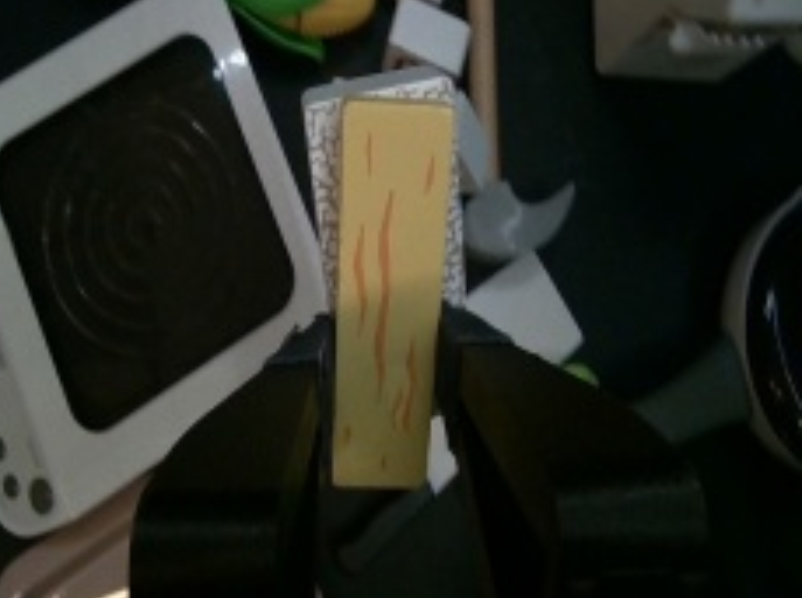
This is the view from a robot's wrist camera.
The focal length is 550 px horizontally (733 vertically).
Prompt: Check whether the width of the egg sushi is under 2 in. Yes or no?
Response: Yes

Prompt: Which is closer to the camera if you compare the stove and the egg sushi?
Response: The egg sushi

